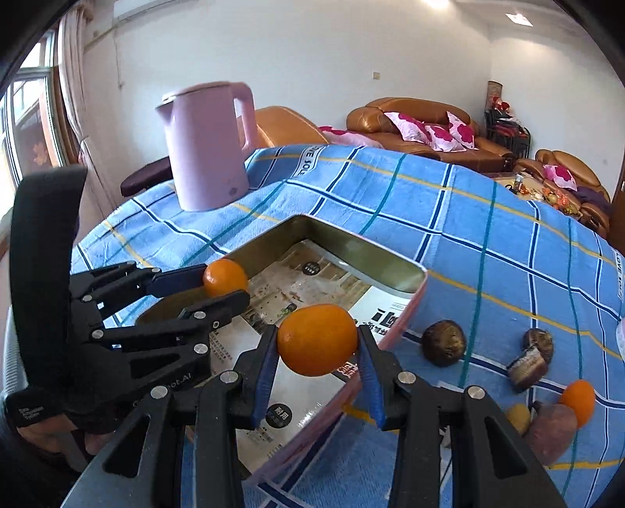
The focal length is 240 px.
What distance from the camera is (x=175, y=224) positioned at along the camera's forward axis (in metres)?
0.339

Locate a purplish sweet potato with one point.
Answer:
[551, 434]

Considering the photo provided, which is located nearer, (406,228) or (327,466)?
(327,466)

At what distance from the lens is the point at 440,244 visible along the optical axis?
260 mm

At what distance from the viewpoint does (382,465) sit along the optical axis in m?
0.110

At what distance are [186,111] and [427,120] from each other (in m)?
2.732

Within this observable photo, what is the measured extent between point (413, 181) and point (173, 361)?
353mm

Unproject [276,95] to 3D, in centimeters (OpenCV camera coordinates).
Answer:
(-35.2, -157.9, 174.8)

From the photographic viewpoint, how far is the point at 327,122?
2.102 meters

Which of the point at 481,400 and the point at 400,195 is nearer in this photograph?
the point at 481,400

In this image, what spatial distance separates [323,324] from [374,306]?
0.112 m

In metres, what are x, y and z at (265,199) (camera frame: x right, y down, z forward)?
(-0.075, -0.105, 0.346)

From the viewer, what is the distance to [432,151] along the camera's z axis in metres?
1.706

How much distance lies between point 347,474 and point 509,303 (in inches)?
8.84

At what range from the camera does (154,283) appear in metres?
0.143

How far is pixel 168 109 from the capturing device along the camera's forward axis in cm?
24.7

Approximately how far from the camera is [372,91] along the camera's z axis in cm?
200.4
